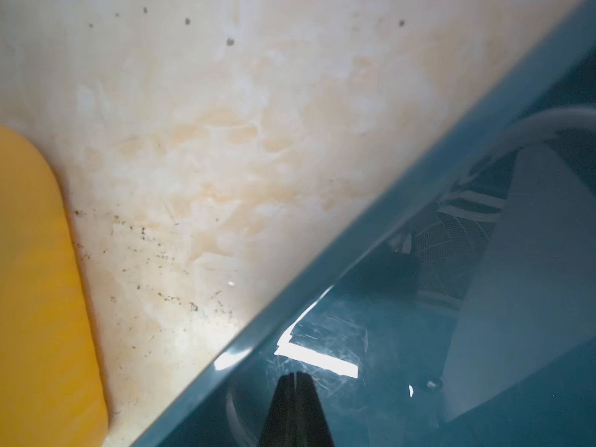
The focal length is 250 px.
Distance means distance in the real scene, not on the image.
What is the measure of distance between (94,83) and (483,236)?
0.195 m

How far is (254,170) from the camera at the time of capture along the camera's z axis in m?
0.119

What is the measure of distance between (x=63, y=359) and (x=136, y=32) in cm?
16.1

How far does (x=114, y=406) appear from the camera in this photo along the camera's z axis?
6.76 inches

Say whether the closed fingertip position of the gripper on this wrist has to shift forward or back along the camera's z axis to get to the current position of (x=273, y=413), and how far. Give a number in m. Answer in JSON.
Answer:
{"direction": "back", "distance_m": 0.023}

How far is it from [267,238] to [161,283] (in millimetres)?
71

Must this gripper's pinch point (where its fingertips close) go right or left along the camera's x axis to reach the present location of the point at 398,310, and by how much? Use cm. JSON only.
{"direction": "right", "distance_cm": 4.5}

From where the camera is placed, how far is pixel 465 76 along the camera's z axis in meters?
0.093

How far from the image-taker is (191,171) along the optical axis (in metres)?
0.126

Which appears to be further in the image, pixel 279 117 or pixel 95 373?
pixel 95 373

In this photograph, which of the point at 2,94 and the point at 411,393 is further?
the point at 2,94

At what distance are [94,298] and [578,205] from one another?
0.800 feet

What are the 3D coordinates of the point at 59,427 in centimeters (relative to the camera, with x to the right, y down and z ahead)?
(-12.4, 9.9, 12.5)

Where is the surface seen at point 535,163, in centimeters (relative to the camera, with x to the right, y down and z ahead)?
(8.6, -2.0, 9.3)

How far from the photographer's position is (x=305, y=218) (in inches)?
4.59

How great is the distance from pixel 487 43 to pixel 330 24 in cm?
5.6

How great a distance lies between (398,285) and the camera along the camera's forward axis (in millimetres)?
110

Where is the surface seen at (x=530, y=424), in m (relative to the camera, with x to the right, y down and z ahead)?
(0.101, 0.081, 0.105)

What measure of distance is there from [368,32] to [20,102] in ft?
0.626

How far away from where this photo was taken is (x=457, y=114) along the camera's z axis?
3.78 inches

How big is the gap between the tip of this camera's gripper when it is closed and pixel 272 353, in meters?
0.039

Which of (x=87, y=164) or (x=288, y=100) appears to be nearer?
(x=288, y=100)

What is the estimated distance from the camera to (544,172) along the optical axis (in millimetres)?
93

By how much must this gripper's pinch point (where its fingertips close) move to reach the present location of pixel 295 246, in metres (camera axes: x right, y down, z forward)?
(-0.001, -0.045, 0.027)

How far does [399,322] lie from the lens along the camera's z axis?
0.112m
